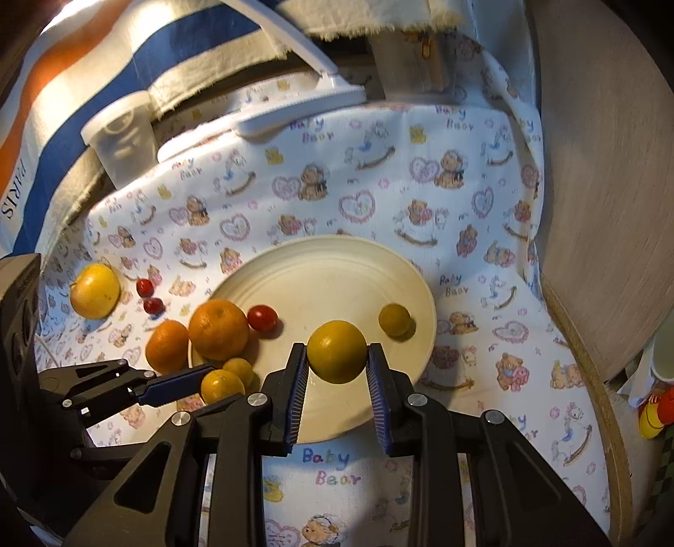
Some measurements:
How about the yellow fruit near (335, 348), does it exceed 6cm across? Reply YES or NO. NO
How far is the red tomato near (263, 318) to the orange near (218, 327) (cm)? 3.9cm
Farther one, the plate or the yellow fruit near (335, 348)? the plate
Please report the distance between the lens and the red tomato near (263, 318). (Unit: cm) 20.1cm
